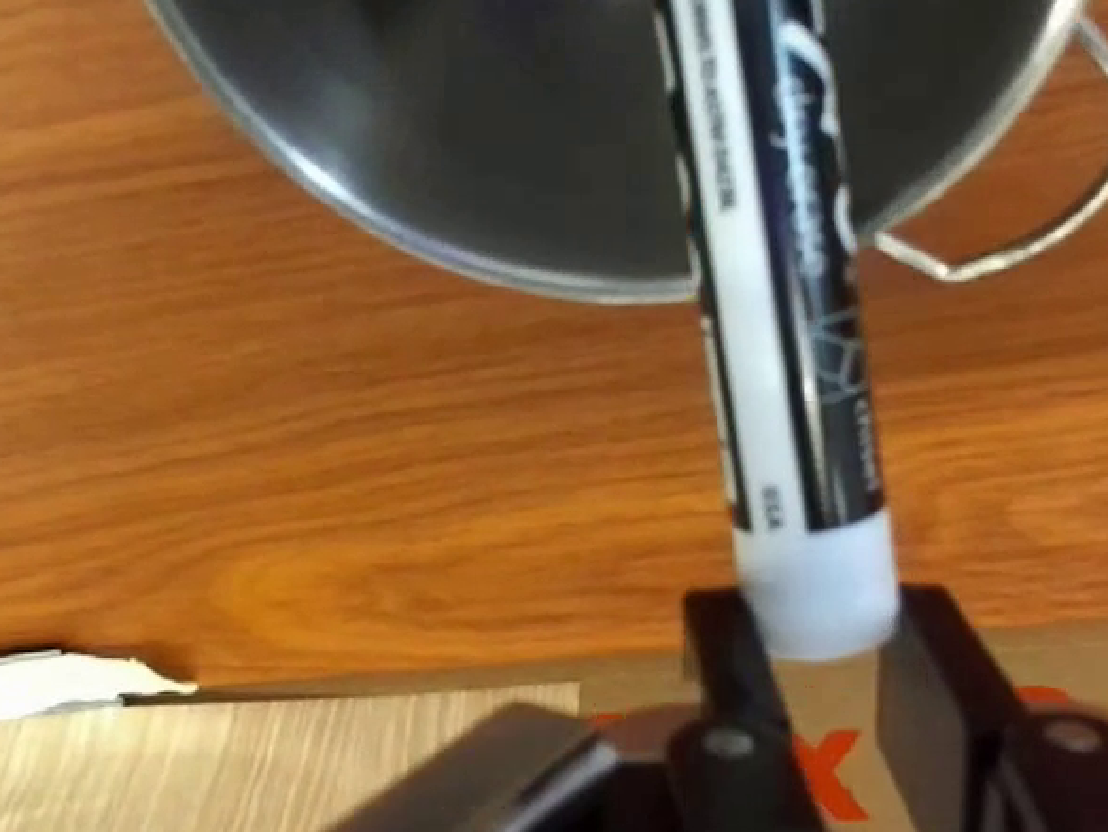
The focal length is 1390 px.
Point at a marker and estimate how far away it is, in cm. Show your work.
Pixel: (774, 222)
Edge pixels: (692, 256), (851, 233)
Span in the image = √((851 − 692)² + (256 − 233)²) = 161 px
True span ≈ 1.7 cm
Depth = focal length × true span / span in the image = 1390 × 1.7 / 161 = 14.7 cm
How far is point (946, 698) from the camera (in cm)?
14.3
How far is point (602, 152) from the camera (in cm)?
18.9
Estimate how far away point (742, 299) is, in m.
0.15
